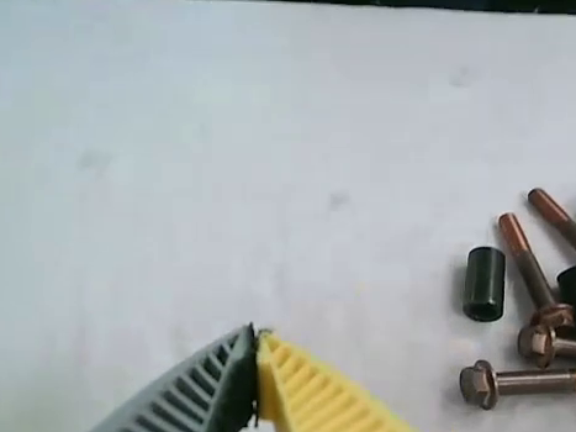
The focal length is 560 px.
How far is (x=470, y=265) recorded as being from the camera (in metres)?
0.276

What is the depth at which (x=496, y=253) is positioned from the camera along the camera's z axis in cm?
27.4

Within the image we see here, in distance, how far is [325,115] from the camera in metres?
0.378

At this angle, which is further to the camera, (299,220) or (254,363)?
(299,220)

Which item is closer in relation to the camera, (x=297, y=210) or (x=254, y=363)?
(x=254, y=363)

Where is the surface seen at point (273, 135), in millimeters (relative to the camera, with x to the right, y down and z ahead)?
(-10, -53, 365)

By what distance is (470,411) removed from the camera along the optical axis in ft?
0.771

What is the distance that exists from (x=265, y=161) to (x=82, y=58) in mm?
192

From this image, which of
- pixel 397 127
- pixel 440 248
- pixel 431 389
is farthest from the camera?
pixel 397 127

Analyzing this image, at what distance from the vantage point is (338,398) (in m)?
0.100

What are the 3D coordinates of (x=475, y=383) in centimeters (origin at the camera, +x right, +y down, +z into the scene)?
(7.9, 7.0, 23.3)

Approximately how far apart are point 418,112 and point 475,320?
0.164m

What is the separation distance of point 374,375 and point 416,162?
149 millimetres

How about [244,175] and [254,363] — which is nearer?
[254,363]

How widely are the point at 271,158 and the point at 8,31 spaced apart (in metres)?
0.277

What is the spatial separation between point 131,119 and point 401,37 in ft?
0.716

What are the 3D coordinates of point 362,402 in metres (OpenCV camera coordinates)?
(0.013, 0.033, 0.099)

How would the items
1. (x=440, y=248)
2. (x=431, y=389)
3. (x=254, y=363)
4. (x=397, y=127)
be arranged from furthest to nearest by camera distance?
(x=397, y=127), (x=440, y=248), (x=431, y=389), (x=254, y=363)

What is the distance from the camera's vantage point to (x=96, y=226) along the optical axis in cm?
31.6

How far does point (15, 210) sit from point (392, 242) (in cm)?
22.0

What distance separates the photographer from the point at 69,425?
0.237 meters

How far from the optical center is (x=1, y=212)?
0.330 m

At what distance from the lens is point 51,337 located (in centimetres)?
26.7
